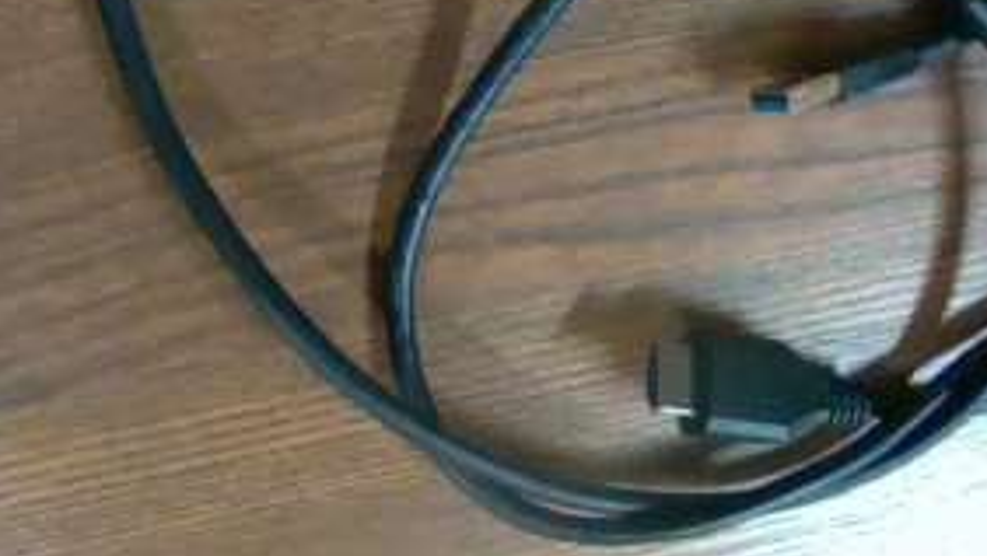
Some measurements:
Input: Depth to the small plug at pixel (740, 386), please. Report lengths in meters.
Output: The small plug at pixel (740, 386) sits about 0.222 m away.
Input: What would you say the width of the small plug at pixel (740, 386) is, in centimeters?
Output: Roughly 2.0 cm.
